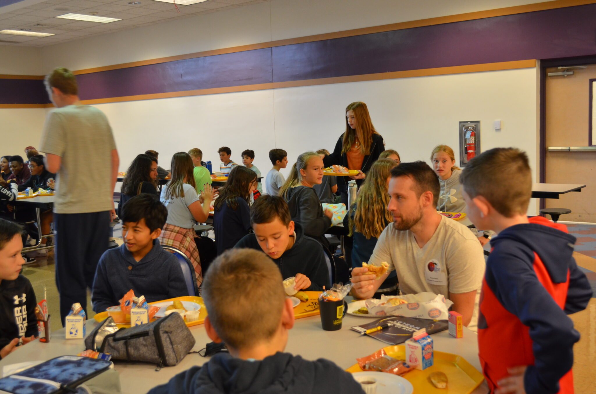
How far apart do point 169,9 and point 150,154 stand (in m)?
4.18

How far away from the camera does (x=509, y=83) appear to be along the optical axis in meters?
7.51

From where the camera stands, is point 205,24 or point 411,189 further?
point 205,24

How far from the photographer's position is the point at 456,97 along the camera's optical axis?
7.99 metres

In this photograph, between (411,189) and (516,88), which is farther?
(516,88)

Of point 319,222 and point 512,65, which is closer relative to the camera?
point 319,222

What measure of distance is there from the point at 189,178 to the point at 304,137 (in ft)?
17.5

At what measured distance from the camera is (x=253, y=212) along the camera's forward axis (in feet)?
8.64

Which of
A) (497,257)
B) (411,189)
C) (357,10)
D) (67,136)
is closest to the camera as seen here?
(497,257)

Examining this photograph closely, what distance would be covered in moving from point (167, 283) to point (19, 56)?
14935 millimetres

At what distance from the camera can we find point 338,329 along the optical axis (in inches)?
76.6

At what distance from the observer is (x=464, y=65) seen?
782 cm

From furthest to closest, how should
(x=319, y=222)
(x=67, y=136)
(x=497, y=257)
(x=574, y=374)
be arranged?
(x=319, y=222) → (x=67, y=136) → (x=574, y=374) → (x=497, y=257)

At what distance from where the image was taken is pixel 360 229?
11.3 ft

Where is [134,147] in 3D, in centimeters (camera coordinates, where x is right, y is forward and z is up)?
(-436, 1312, 133)

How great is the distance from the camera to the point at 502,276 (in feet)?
4.25

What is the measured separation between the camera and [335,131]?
951cm

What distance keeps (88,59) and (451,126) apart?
34.1 ft

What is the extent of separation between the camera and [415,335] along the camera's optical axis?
5.30 feet

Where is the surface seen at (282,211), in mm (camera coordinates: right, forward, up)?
(-83, 2625, -79)

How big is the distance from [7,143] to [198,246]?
12496 mm

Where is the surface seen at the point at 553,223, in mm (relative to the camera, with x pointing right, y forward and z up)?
(815, 1564, -85)

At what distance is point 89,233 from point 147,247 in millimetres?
1028
